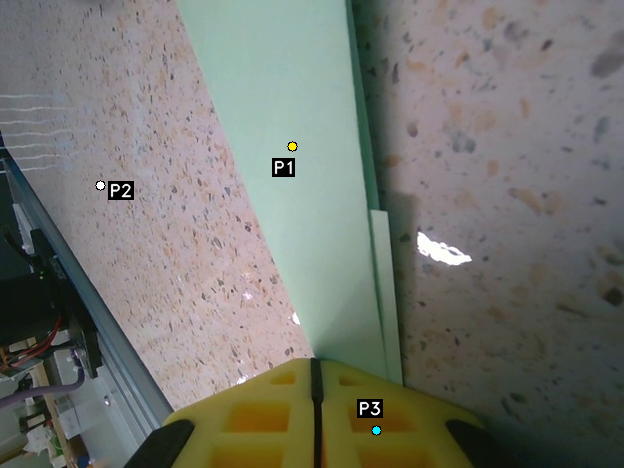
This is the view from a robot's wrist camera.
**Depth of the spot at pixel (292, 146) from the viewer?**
Somewhere near 8.1 cm.

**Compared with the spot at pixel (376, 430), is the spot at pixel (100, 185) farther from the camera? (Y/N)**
Y

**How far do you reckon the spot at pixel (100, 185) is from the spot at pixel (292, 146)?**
The distance is about 17.0 cm.

